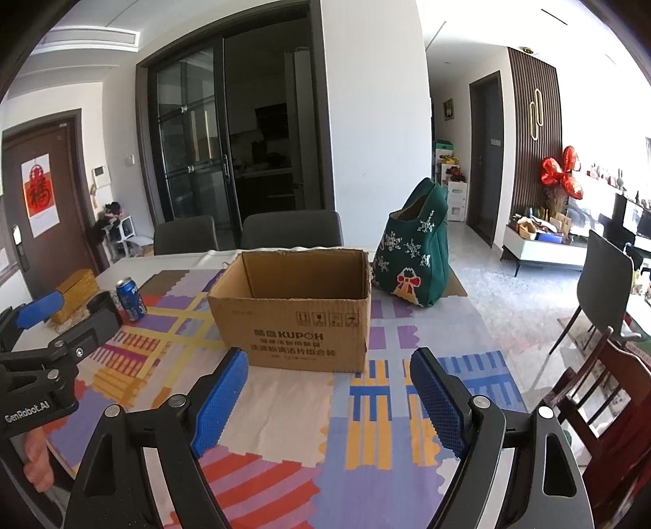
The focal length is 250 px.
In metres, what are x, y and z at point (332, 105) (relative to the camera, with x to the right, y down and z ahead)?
(0.019, -1.000, 1.185)

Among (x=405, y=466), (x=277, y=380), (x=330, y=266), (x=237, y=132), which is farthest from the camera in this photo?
(x=237, y=132)

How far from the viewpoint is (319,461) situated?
0.843ft

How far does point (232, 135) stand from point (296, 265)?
3.699 metres

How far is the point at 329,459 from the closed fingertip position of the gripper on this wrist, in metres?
0.230

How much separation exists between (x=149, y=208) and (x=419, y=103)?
215.3 cm

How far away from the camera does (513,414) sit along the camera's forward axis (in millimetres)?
62

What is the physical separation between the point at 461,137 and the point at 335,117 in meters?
2.815

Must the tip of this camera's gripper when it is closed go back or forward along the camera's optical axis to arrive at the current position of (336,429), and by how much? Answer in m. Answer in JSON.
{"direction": "forward", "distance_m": 0.169}

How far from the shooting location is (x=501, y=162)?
81.02 inches

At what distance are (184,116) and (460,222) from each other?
360.9 cm

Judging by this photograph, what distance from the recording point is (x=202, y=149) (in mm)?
1507

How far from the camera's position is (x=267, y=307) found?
0.323 meters

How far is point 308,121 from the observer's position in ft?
4.581

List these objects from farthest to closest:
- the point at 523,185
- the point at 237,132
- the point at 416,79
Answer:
1. the point at 237,132
2. the point at 523,185
3. the point at 416,79

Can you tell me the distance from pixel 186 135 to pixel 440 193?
1895mm

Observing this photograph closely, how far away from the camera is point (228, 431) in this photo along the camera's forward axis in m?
0.292

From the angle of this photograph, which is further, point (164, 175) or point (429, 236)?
point (164, 175)

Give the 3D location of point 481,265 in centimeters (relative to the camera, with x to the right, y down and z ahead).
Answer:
(150.0, -14.5, 214.5)

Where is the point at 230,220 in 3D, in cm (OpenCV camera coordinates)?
(-75.7, -45.4, 177.3)

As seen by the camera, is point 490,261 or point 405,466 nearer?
point 405,466

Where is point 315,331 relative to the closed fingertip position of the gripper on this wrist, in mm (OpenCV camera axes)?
(-19, 32, 207)

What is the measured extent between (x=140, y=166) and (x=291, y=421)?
87.65 inches

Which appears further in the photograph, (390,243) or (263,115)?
(263,115)

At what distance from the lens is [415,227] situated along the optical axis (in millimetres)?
466

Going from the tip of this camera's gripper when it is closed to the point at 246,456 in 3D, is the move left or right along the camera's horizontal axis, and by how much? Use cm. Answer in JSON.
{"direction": "left", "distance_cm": 11.1}

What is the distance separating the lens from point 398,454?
25.5 centimetres
